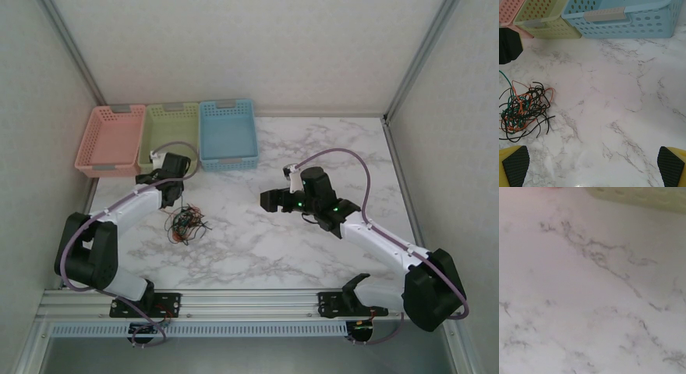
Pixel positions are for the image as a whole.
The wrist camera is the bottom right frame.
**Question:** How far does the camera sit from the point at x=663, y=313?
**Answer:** Approx. 19.1 centimeters.

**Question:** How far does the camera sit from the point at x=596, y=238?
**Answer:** Approx. 21.6 centimeters.

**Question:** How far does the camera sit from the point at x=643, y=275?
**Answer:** Approx. 20.0 centimeters.

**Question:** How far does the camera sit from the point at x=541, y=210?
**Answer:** Approx. 23.7 centimeters.

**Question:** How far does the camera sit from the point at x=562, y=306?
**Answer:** Approx. 21.5 centimeters.

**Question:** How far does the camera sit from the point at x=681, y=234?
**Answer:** Approx. 19.6 centimeters.

